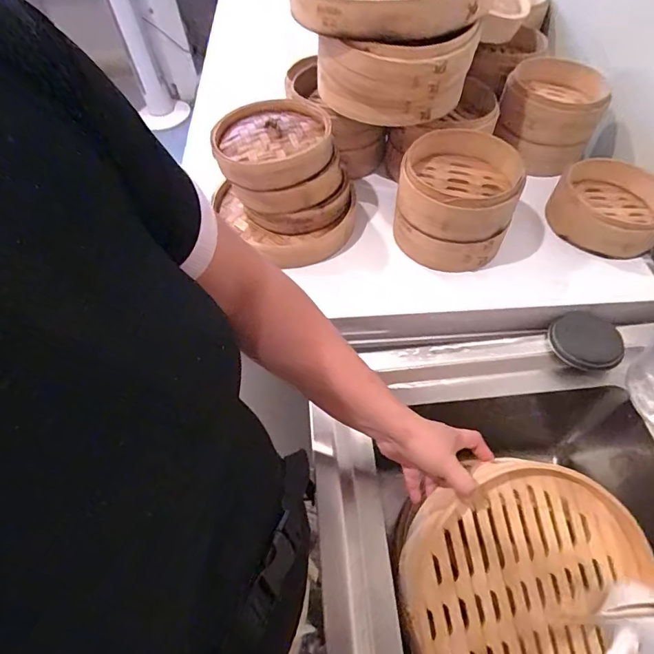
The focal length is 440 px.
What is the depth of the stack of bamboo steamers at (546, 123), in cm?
67.3
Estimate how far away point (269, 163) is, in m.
0.531
